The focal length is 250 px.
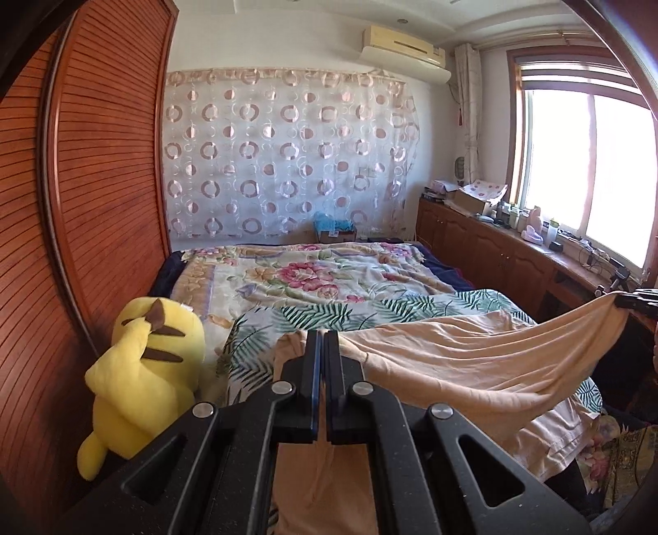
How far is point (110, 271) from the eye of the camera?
56.1cm

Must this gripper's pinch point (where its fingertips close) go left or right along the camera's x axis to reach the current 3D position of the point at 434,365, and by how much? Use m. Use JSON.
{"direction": "right", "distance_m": 0.173}

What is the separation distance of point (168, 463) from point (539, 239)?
1.91 metres

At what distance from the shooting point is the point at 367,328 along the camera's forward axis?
447mm

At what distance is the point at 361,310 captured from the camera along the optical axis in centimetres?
49.5

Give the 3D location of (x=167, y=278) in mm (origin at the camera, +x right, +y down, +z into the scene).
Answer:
(-649, 4, 928)

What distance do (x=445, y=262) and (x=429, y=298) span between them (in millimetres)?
1647

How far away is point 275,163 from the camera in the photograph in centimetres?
183.0

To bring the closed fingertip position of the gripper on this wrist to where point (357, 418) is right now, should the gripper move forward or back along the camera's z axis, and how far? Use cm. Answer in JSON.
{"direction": "back", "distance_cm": 6.2}

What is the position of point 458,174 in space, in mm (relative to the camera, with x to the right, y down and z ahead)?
(1330, -1005, 2090)

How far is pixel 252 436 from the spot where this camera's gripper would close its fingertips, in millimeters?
77

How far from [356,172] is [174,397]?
2.05 meters

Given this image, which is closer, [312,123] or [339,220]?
[312,123]

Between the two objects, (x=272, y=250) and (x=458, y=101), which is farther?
(x=458, y=101)

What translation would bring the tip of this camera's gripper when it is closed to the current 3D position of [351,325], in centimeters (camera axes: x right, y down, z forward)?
(5.2, 5.1, 31.9)

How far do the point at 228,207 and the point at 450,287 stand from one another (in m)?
1.69

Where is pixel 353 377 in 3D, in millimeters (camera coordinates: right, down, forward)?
(11, 36, 88)

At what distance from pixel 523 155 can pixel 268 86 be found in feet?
6.98

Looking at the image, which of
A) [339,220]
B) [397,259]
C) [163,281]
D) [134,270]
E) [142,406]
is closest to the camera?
[142,406]

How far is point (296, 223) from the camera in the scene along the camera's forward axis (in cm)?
209.6

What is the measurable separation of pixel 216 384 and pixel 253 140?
5.804ft

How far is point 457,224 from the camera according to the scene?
1.79 meters

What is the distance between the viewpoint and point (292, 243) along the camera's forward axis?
215.1 centimetres

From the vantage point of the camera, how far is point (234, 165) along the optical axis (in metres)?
1.76

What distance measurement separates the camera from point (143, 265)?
0.80m

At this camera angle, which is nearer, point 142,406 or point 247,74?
point 142,406

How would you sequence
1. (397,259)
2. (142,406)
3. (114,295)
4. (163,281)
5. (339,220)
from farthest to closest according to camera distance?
1. (339,220)
2. (397,259)
3. (163,281)
4. (114,295)
5. (142,406)
